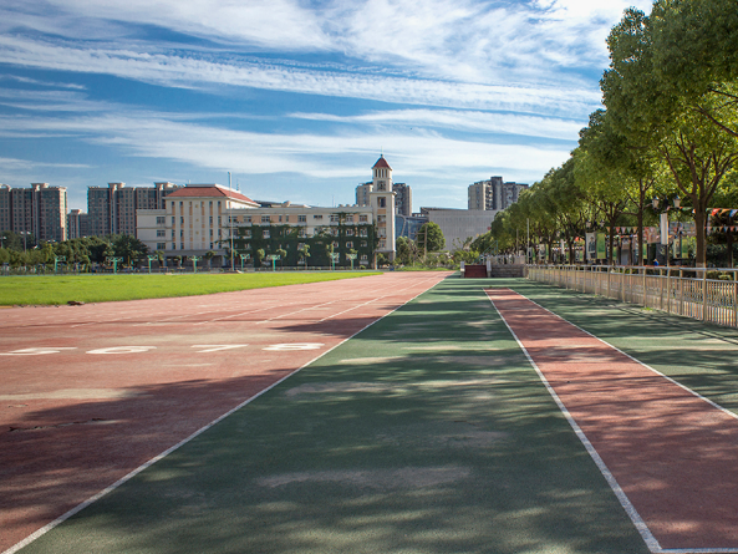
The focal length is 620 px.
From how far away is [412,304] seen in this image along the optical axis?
84.6 ft

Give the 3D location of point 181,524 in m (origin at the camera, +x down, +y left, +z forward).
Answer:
(1.69, 1.28, 4.24)

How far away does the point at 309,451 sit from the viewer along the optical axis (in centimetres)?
580

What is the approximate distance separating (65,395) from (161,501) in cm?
465

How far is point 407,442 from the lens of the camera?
6040mm

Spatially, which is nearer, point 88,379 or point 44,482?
point 44,482

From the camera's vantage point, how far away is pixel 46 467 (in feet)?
18.1

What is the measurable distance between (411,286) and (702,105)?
26.3 meters

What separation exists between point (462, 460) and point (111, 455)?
10.7ft

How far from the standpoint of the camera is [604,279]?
29.3 m

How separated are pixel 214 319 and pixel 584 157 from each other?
27.2m

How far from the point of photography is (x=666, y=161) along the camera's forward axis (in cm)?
2742

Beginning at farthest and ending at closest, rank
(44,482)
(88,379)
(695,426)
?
1. (88,379)
2. (695,426)
3. (44,482)

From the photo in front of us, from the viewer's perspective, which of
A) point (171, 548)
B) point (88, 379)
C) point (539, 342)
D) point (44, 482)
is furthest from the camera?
point (539, 342)

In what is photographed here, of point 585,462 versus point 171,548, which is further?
point 585,462

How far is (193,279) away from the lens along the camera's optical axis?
2505 inches

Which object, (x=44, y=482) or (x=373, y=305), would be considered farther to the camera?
(x=373, y=305)

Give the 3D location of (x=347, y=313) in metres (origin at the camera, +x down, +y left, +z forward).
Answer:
(1.27, 0.74, 21.91)

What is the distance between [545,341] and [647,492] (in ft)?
29.1

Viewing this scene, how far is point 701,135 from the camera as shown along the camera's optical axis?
2279cm

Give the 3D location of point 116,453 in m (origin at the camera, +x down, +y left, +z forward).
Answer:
(1.67, 2.38, 5.88)

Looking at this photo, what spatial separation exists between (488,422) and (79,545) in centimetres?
418

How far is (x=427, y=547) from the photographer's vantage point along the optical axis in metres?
3.84
